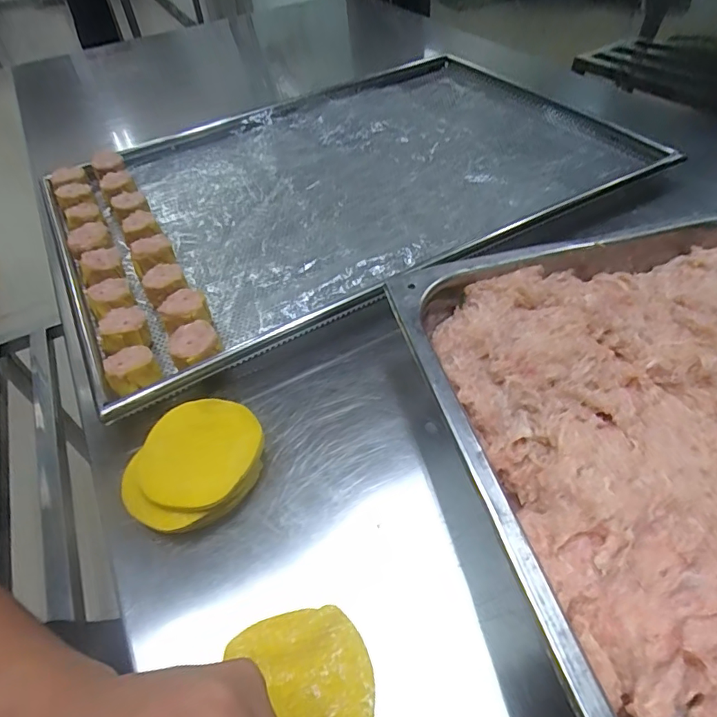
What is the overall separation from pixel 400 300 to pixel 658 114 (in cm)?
135.3

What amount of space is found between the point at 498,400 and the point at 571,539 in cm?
9.0

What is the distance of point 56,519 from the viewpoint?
3.660 ft

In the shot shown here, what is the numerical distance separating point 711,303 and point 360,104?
1.796ft

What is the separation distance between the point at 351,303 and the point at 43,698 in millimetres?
305

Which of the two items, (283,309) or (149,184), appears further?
(149,184)

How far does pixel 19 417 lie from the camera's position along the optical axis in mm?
1014

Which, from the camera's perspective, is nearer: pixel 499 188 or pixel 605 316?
pixel 605 316

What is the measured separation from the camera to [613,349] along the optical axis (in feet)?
1.106

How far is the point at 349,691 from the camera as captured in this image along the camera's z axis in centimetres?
24.3

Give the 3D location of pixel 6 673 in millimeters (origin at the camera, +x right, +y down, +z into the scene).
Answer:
(-153, 137, 209)

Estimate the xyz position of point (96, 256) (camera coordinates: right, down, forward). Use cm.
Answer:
(-25.1, -9.8, 46.3)

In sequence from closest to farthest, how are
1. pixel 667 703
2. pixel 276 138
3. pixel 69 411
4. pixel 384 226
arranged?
1. pixel 667 703
2. pixel 384 226
3. pixel 276 138
4. pixel 69 411

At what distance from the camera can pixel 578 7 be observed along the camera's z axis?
56.24 inches

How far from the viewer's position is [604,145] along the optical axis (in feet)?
1.905

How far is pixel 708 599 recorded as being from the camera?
232 millimetres

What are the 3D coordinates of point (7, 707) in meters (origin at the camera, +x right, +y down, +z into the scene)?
(-0.142, 0.141, 0.195)

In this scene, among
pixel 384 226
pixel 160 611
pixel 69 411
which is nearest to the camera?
pixel 160 611

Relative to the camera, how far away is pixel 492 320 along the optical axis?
1.068 feet

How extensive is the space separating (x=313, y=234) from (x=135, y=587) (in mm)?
363

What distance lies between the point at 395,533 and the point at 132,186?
1.622 ft

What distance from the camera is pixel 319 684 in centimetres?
24.5
